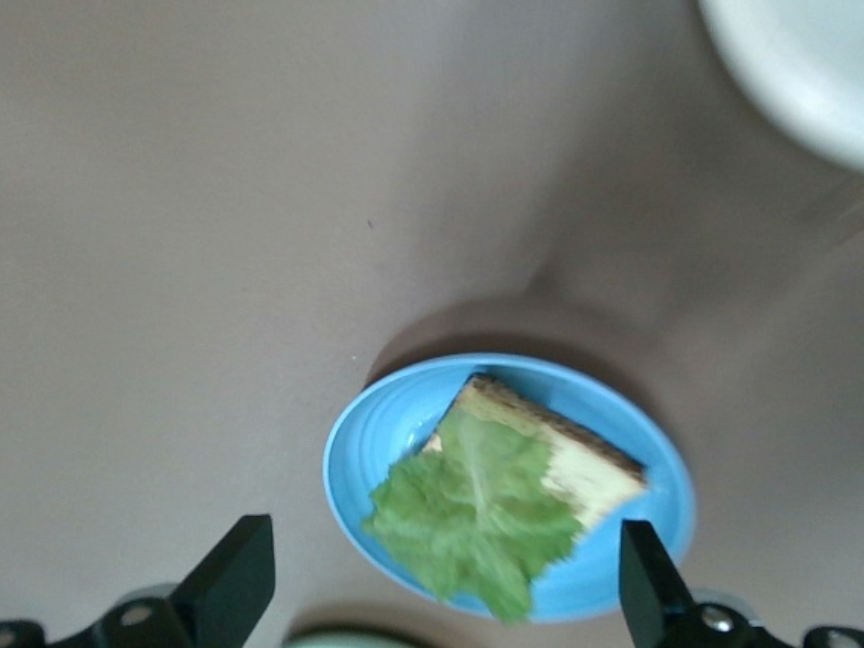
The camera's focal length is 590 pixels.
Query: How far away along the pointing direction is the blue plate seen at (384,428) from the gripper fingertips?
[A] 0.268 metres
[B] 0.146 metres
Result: B
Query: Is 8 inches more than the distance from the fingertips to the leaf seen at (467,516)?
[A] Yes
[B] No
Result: A
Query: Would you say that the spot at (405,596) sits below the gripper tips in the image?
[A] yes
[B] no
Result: A
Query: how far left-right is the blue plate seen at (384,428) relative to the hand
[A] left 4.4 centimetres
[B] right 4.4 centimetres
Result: A
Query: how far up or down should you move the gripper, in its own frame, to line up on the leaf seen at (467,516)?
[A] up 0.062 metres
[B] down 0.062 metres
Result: B
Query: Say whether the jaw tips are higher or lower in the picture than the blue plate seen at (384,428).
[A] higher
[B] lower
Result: B
